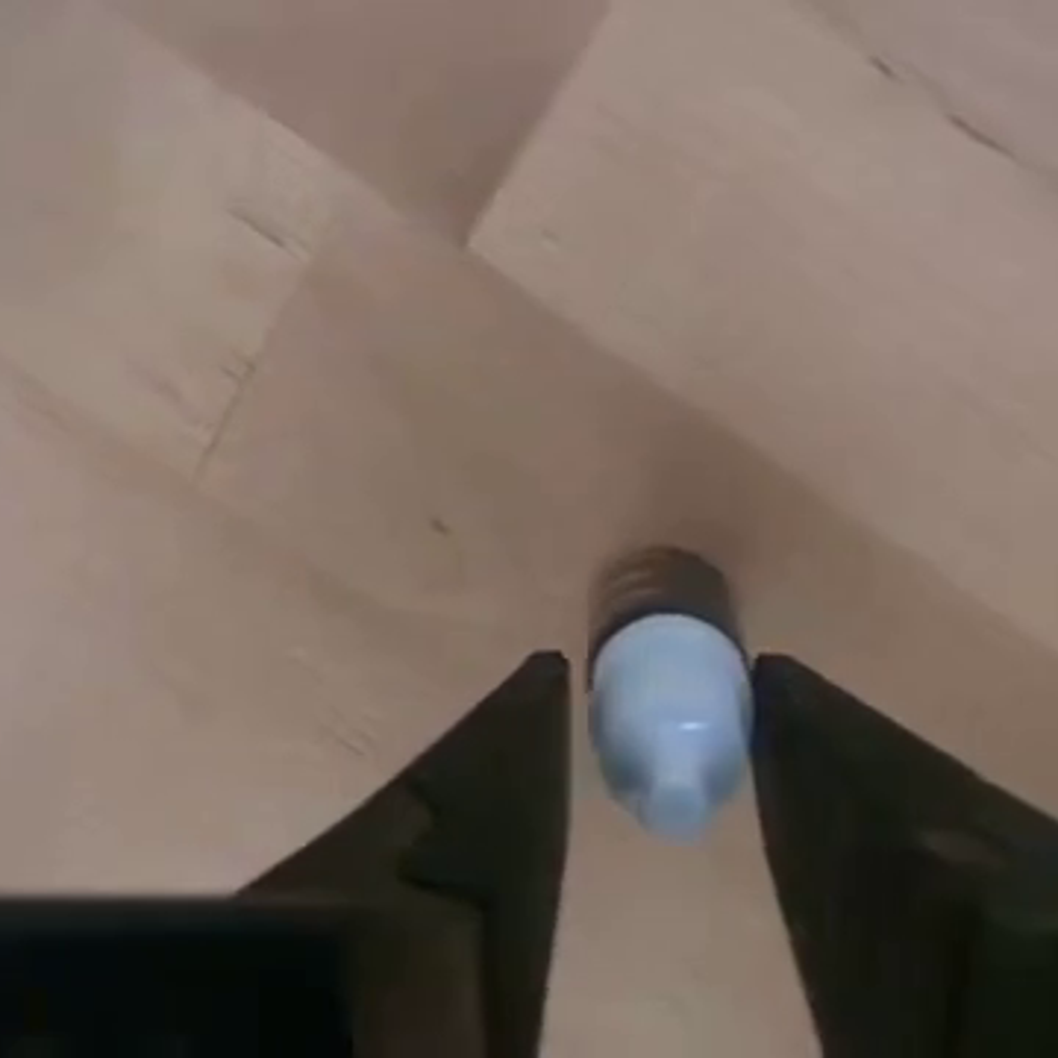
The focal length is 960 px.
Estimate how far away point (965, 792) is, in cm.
7.0
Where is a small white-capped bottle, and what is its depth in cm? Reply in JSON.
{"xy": [668, 671], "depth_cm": 10.1}
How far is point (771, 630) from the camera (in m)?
0.132
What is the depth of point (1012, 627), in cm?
13.0
